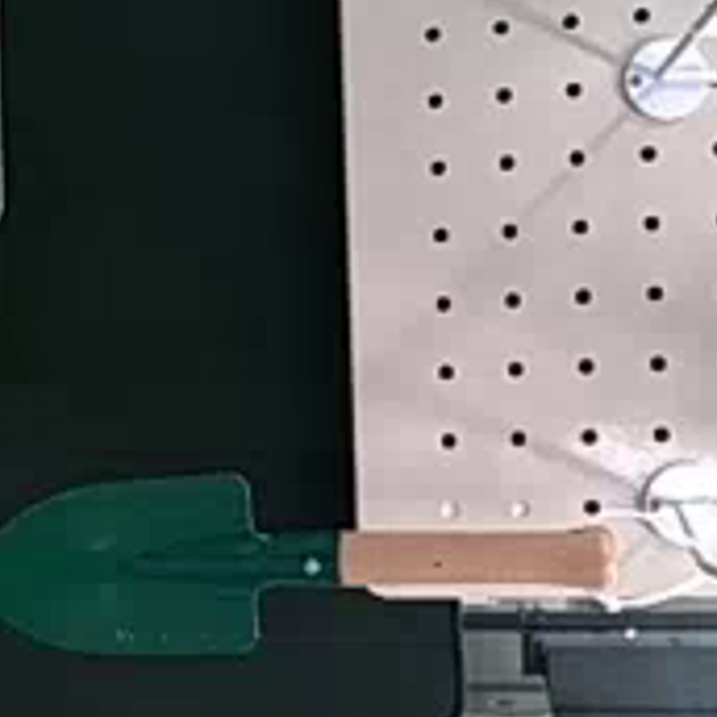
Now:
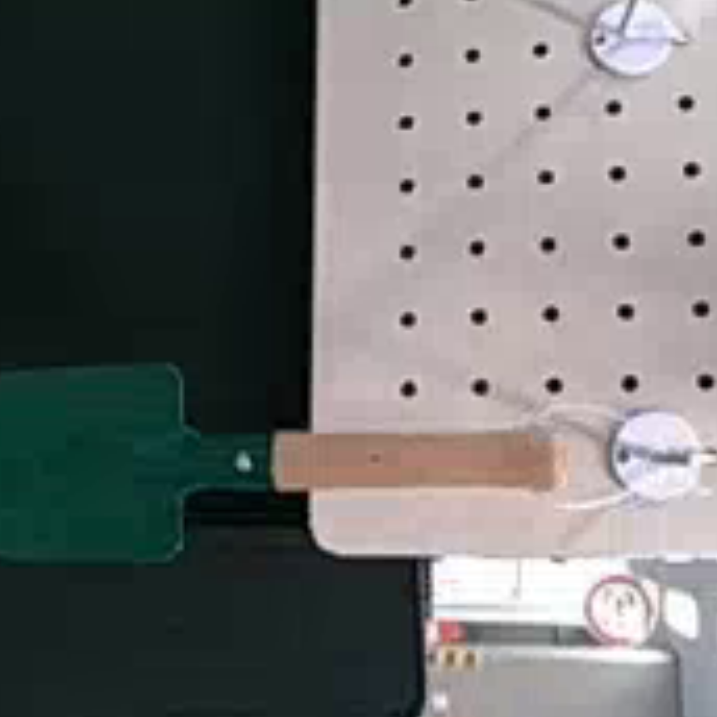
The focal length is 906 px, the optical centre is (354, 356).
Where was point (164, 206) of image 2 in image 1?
[193, 245]
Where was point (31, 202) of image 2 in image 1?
[57, 242]
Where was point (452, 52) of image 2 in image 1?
[483, 91]
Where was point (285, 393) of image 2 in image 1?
[325, 435]
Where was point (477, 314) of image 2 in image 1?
[513, 367]
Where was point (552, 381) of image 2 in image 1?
[587, 432]
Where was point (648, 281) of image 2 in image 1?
[680, 332]
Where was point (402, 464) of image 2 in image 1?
[462, 570]
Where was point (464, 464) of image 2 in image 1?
[520, 570]
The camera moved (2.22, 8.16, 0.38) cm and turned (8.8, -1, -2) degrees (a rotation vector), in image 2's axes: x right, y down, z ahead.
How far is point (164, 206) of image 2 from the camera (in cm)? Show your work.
Same point in image 1: (193, 245)
Lens distortion: small
Without the rotation = (193, 245) rotated by (-8.8, 1, 2) degrees = (212, 380)
Parallax in y = 380 - 206 = 174 px
Pixels from centre = 380 - 356 = 24 px
Depth = (focal length * move down - pixels from centre * move ahead) / parallax = (906 * 8.16 - 24 * 0.38) / 174 = (7392.96 - 9.12) / 174 = 7383.84 / 174 = 42.4 cm
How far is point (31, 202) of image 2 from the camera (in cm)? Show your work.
Same point in image 1: (57, 242)
Lens distortion: small
Without the rotation = (57, 242) rotated by (-8.8, 1, 2) degrees = (78, 372)
Parallax in y = 372 - 202 = 170 px
Pixels from centre = 372 - 356 = 16 px
Depth = (focal length * move down - pixels from centre * move ahead) / parallax = (906 * 8.16 - 16 * 0.38) / 170 = (7392.96 - 6.08) / 170 = 7386.88 / 170 = 43.5 cm
